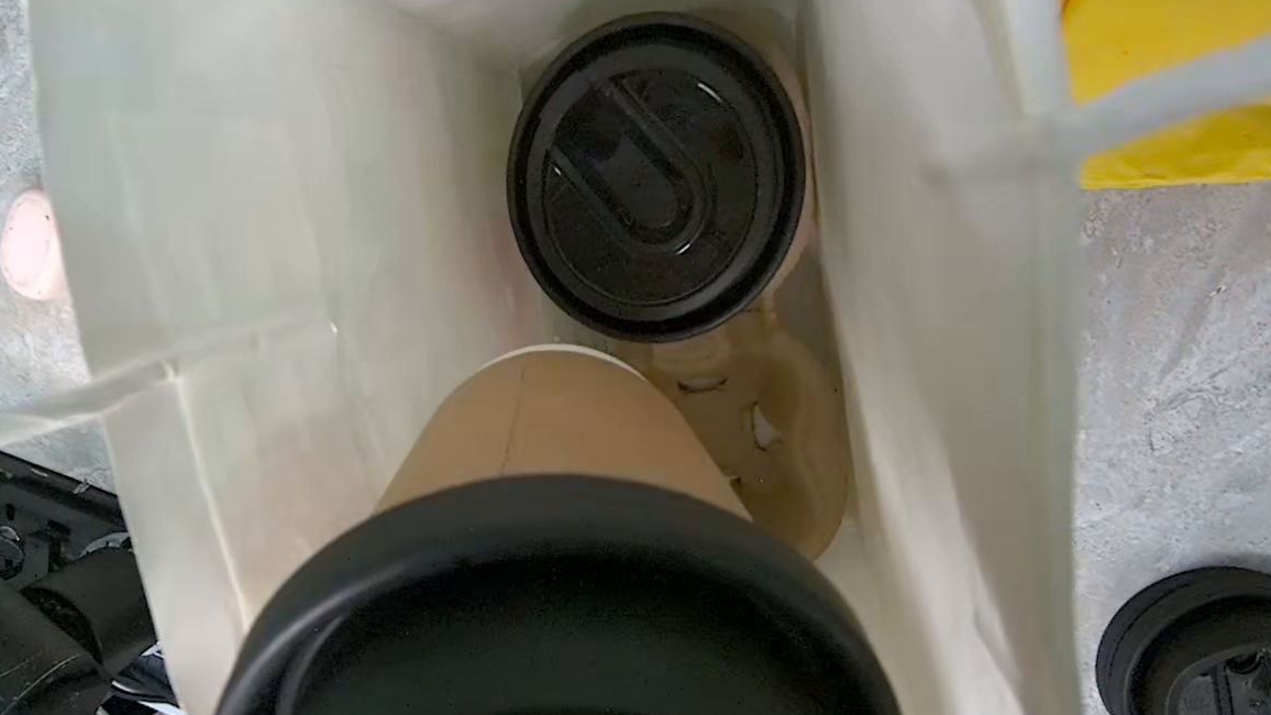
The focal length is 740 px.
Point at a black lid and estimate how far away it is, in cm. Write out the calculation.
Position in the image: (661, 140)
Edges: (508, 190), (804, 163)
Size in the image = sqrt((804 - 508)^2 + (190 - 163)^2) = 297 px
True size ≈ 8.2 cm
Depth = focal length * true size / size in the image = 740 * 8.2 / 297 = 20.4 cm
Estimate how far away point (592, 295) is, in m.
0.218
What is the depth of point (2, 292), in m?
0.432
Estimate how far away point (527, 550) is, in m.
0.077
